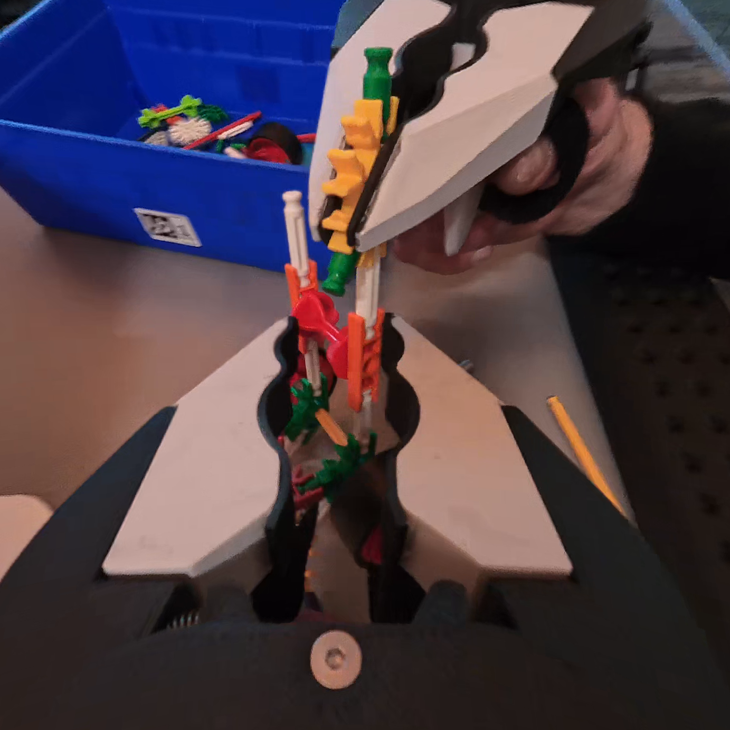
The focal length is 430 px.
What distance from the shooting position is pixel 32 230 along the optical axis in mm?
333

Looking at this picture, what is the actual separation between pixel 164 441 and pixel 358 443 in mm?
83

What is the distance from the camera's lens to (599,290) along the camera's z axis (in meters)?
0.291

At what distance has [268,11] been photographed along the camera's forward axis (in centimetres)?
34.2

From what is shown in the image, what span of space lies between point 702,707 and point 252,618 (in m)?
0.054

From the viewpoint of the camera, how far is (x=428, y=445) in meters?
0.085

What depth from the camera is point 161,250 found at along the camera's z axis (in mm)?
327

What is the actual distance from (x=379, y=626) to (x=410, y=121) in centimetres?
9.8

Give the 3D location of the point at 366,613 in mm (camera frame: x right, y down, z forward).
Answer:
(-1, 123, 210)

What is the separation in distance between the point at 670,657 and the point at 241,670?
0.052 m

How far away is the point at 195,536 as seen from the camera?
6.5 centimetres

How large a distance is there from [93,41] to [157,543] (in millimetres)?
468

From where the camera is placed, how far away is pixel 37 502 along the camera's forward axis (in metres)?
0.226

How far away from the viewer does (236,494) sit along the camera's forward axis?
0.237 feet

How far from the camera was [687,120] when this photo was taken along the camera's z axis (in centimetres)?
25.4

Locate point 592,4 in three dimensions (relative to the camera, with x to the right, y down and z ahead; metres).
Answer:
(0.064, -0.103, 0.126)

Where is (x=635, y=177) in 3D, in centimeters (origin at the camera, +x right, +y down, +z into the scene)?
(14.1, -9.9, 23.5)
